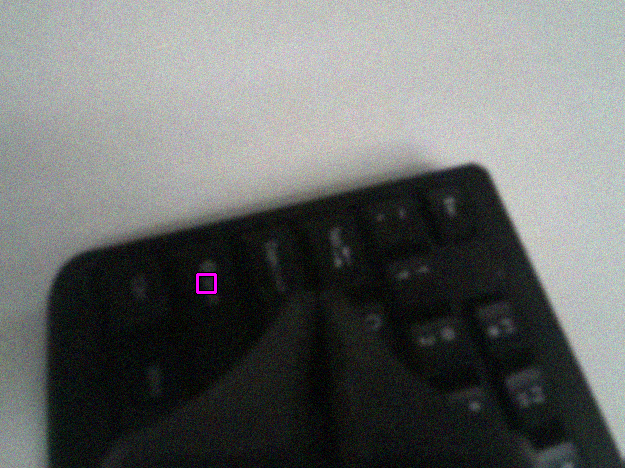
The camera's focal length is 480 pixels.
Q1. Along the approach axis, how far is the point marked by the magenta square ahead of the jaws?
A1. 0.019 metres

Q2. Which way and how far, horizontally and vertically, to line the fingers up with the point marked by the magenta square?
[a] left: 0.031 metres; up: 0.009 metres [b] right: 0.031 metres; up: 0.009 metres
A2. [a]

